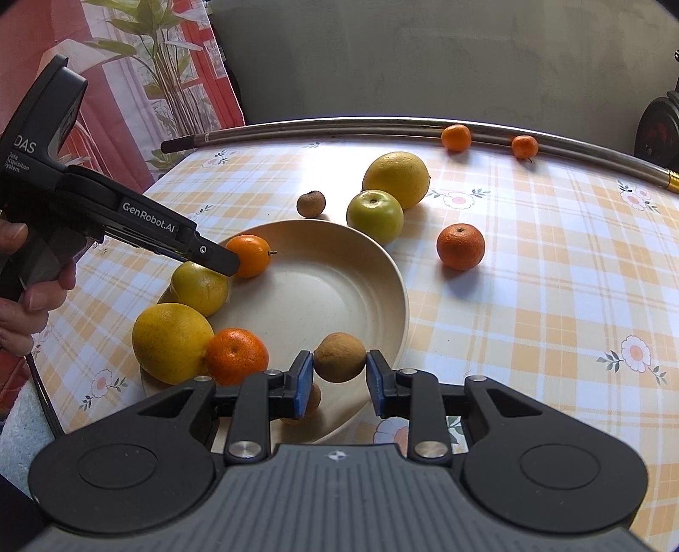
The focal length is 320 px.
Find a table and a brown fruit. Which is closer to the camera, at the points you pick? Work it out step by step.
Table: pixel (530, 297), depth ≈ 19.7 cm
Brown fruit: pixel (339, 356), depth ≈ 13.0 cm
Depths: 13.0 < 19.7
Closer: brown fruit
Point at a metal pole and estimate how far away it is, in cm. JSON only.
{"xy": [339, 129], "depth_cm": 43.1}
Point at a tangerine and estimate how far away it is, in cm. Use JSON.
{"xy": [460, 246], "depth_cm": 21.0}
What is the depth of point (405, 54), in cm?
104.2
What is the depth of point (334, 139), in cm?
43.3
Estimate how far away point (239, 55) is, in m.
1.274
